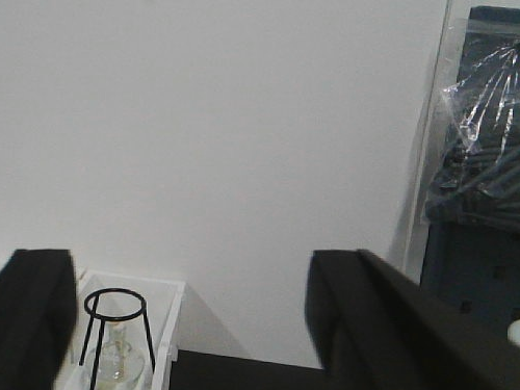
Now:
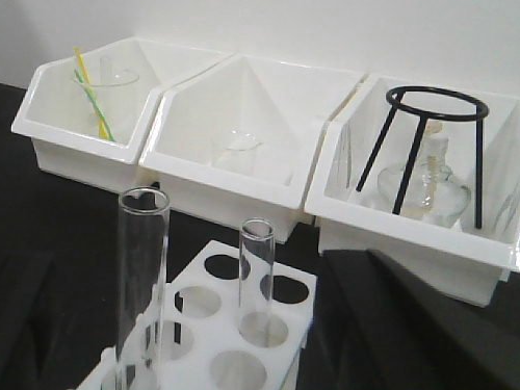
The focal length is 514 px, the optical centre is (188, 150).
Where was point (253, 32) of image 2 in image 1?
[0, 241]
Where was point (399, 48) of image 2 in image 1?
[105, 249]
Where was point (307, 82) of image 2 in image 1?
hidden
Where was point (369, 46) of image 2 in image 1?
[86, 249]
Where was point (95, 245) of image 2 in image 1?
out of view
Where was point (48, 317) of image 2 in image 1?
on the gripper
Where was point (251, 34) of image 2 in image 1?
out of view
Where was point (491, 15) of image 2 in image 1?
[156, 227]
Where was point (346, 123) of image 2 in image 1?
hidden
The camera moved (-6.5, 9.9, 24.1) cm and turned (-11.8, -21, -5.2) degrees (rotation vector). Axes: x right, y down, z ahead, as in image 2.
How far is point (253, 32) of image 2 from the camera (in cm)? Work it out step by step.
In image 1: (0, 241)
Lens distortion: small
Without the rotation = (0, 241) rotated by (11.8, 21, 5.2) degrees = (195, 123)
Shift in y = 123 − 32 = 91 px
Pixels from centre = 123 − 150 = -27 px
Depth = (focal length × move down − pixels from centre × move ahead) ÷ shift = (514 × 9.9 − (-27) × 24.1) ÷ 91 = (5088.6 − (-650.7)) ÷ 91 = 5739.3 ÷ 91 = 63.1 cm
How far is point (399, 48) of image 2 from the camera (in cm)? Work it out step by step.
In image 1: (105, 249)
Lens distortion: small
Without the rotation = (105, 249) rotated by (11.8, 21, 5.2) degrees = (292, 142)
Shift in x = 292 − 399 = -107 px
Pixels from centre = 292 − 188 = 104 px
Depth = (focal length × move right − pixels from centre × move ahead) ÷ shift = (514 × (-6.5) − 104 × 24.1) ÷ (-107) = (-3341 − 2506.4) ÷ (-107) = -5847.4 ÷ (-107) = 54.6 cm
